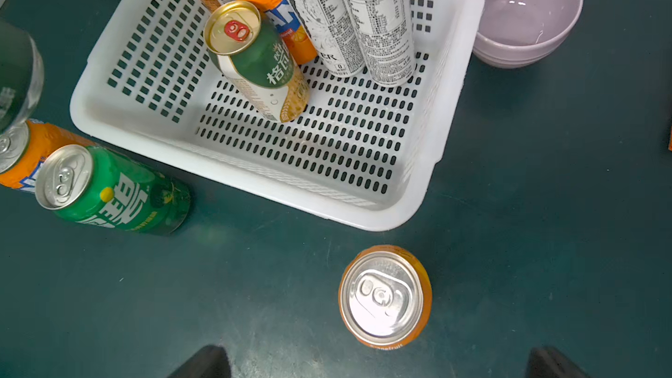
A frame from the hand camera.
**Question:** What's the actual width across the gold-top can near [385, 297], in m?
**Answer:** around 0.061 metres

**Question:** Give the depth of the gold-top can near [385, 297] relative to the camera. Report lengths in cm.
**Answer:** around 20.5 centimetres

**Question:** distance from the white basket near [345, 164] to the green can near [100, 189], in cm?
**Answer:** around 22.6 centimetres

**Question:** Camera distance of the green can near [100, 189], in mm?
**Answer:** around 270 millimetres

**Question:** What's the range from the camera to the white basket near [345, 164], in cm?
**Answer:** around 35.8 centimetres

